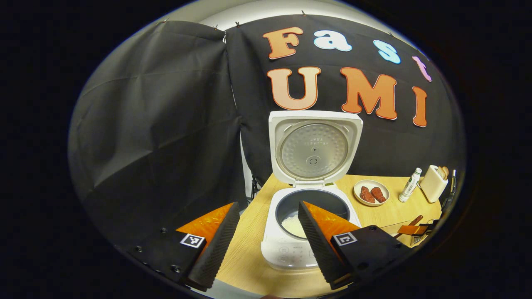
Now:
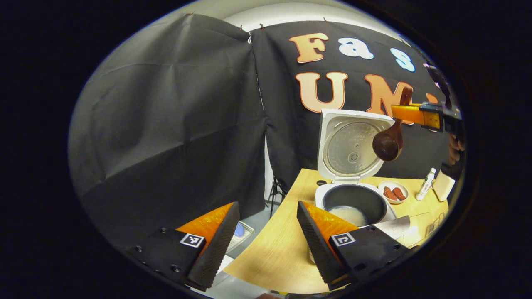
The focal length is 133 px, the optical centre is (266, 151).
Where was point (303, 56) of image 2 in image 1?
[275, 52]
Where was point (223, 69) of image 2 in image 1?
[191, 73]
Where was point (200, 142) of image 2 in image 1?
[169, 148]
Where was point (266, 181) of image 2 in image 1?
[246, 179]
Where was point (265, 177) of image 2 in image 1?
[245, 176]
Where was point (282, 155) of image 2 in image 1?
[258, 153]
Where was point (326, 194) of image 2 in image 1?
[281, 201]
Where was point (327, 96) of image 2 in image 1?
[299, 93]
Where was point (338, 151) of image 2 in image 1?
[293, 156]
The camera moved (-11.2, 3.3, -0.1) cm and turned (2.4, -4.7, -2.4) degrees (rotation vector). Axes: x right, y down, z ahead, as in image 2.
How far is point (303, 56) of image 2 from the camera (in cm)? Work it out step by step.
In image 1: (275, 52)
Lens distortion: too large to triangulate
Depth by eye: about 68.8 cm
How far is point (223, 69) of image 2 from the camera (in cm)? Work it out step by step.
In image 1: (191, 73)
Lens distortion: too large to triangulate
Depth by eye: about 58.0 cm
